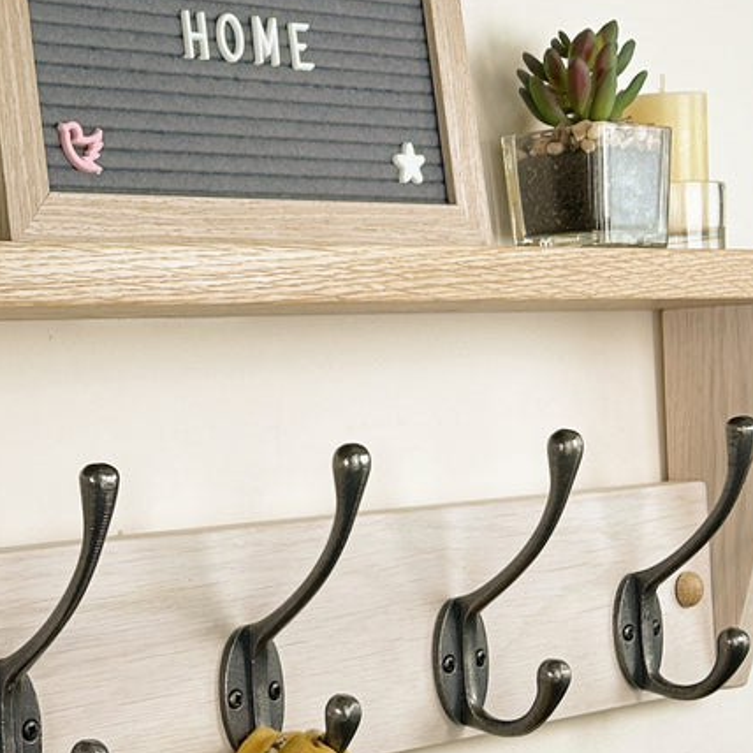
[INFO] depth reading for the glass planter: 139 cm
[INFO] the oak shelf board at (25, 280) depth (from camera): 114 cm
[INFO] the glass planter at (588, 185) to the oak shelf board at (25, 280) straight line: 38 cm
